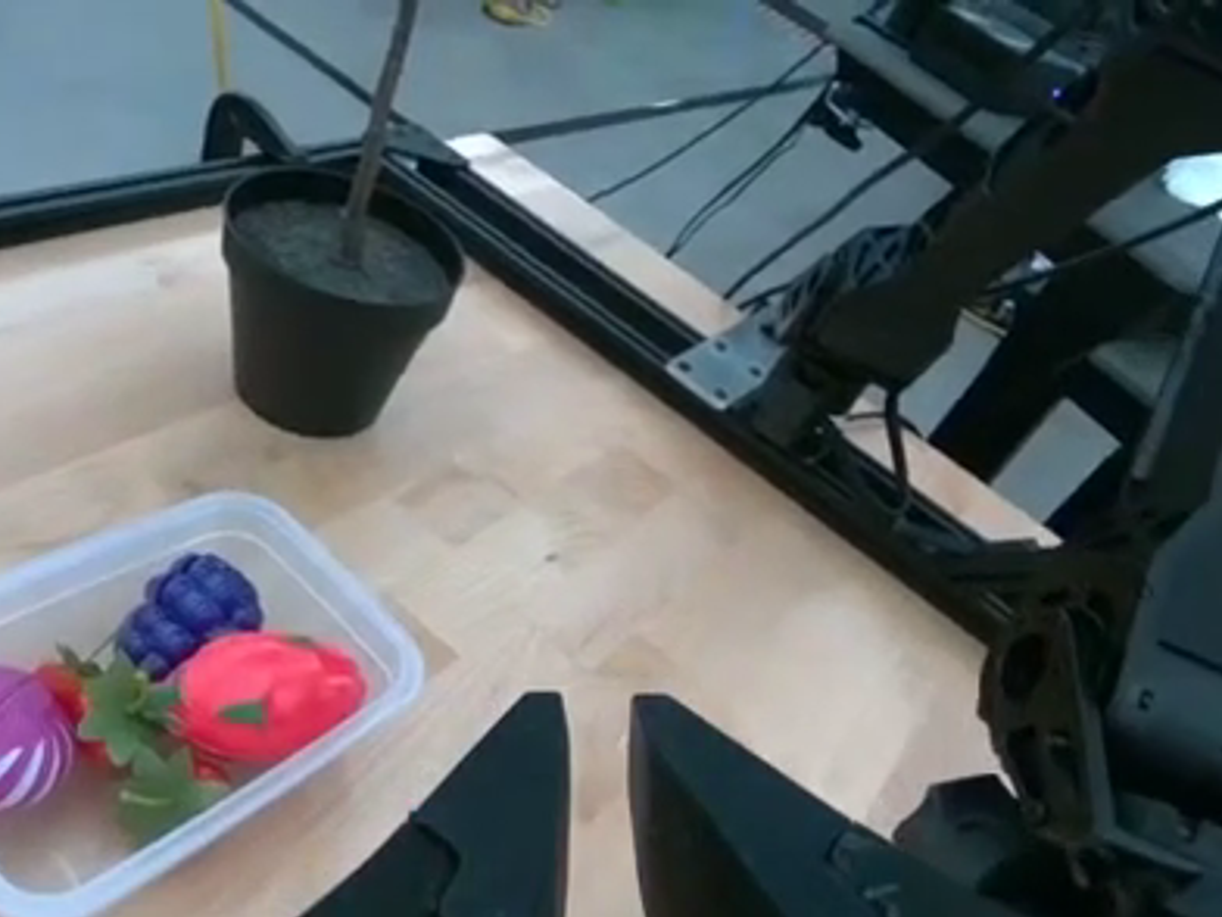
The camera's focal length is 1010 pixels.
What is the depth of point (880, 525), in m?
0.648
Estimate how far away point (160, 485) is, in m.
0.478
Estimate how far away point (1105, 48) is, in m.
0.358
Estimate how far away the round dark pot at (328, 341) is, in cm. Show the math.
Real size ~ 10.6 cm
Edges: (232, 302), (450, 302)
Size in pixels = 450 - 232 = 218 px
Distance from the camera = focal length * real size / size in pixels = 1010 * 10.6 / 218 = 49.1 cm
